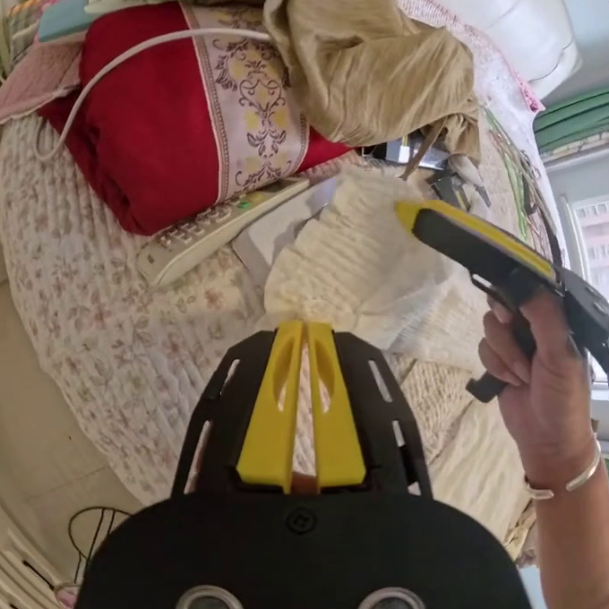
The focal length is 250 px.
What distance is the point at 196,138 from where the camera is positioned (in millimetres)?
132

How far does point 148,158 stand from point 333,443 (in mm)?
172

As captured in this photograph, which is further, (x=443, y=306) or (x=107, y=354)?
(x=443, y=306)

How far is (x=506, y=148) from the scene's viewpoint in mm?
580

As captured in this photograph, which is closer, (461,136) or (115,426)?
(115,426)

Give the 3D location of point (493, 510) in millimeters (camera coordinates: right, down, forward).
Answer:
(500, 537, 404)

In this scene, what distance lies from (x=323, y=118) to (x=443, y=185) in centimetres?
25.6

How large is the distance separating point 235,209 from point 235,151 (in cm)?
4.4

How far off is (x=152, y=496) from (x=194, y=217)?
0.238 meters

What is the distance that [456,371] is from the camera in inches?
12.79

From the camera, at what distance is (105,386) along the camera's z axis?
14.6 centimetres

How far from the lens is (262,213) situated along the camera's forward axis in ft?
0.612

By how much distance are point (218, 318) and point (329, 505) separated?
0.163 metres

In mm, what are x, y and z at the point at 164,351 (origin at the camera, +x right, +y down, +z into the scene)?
(-103, 33, 167)

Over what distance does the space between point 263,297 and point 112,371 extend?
0.430 ft

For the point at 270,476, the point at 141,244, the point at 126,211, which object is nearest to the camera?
the point at 270,476

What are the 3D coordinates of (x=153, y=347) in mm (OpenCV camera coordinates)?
(-110, 29, 164)

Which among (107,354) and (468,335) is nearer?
(107,354)

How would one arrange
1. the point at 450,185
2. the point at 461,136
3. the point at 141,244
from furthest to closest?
the point at 450,185, the point at 461,136, the point at 141,244

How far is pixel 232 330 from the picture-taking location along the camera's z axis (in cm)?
19.1

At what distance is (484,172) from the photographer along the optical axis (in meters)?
0.457

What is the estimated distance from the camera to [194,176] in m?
0.146

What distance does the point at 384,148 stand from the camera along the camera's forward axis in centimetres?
24.8
